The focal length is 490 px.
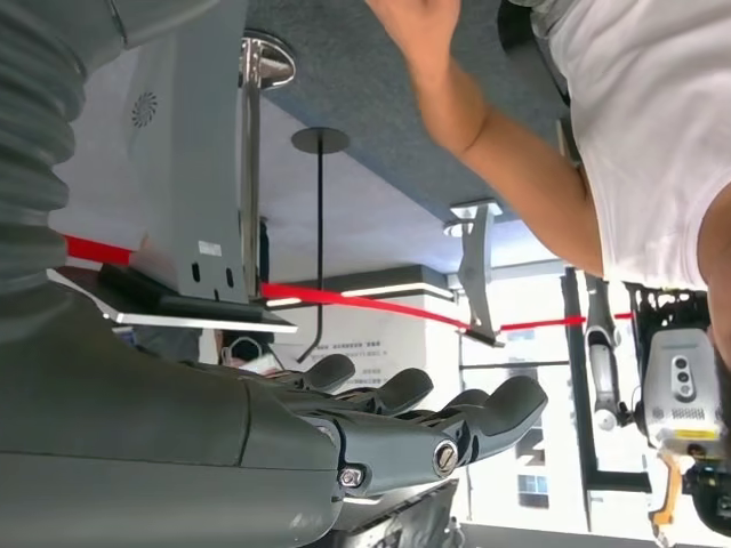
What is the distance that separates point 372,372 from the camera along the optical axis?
5013 millimetres

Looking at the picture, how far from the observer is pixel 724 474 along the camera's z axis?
140.3 cm

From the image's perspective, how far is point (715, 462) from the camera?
1.404m

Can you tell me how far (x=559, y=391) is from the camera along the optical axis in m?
4.836
